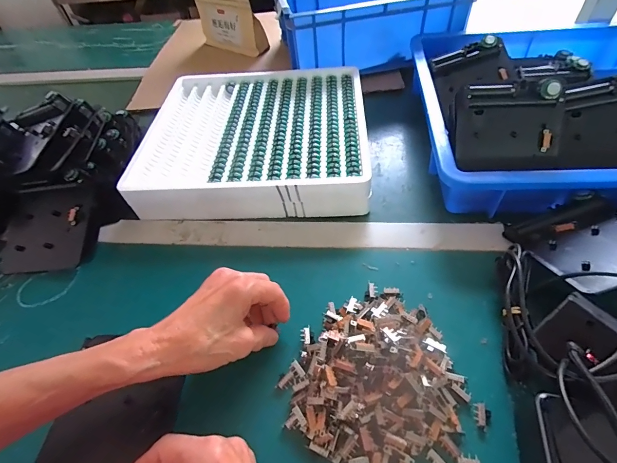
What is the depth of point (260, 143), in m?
0.494
